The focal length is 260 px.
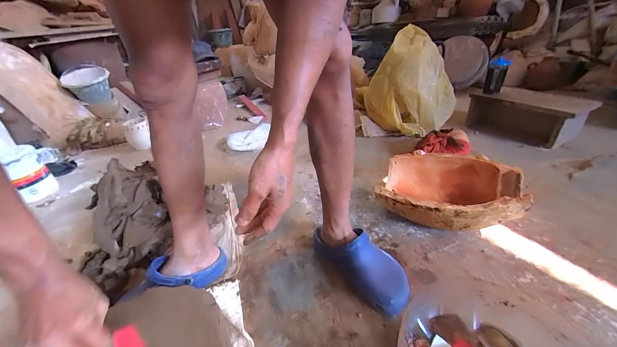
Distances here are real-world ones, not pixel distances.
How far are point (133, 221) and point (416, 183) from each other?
823 millimetres

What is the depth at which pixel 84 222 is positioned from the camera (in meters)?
1.160

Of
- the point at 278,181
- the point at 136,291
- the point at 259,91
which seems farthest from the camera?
the point at 259,91

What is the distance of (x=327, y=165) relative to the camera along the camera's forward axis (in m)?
0.530

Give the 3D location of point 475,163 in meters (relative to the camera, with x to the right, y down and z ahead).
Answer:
(0.491, -0.030, 0.761)

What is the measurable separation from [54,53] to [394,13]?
269.3cm

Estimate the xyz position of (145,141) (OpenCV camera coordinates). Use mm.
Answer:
(-883, -175, 1407)

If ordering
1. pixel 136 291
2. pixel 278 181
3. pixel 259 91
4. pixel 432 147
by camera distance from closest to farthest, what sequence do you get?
pixel 278 181, pixel 136 291, pixel 432 147, pixel 259 91

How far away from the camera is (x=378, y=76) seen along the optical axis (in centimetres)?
121.3

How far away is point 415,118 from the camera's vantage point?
1168mm

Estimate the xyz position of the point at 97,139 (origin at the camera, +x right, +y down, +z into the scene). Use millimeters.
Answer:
(-1249, -203, 1531)

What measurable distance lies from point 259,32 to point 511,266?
1.912 m

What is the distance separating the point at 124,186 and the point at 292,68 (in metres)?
0.639

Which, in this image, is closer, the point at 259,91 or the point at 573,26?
the point at 573,26

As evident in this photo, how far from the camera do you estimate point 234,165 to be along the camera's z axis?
123.6 centimetres

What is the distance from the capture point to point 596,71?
4.037ft

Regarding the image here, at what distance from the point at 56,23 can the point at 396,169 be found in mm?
2634

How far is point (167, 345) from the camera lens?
380 millimetres

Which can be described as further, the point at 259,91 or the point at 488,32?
the point at 259,91

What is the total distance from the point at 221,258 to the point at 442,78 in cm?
110.9

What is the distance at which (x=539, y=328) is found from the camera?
1.325 ft

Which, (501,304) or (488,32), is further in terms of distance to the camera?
(488,32)

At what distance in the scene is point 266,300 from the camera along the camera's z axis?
1.953ft
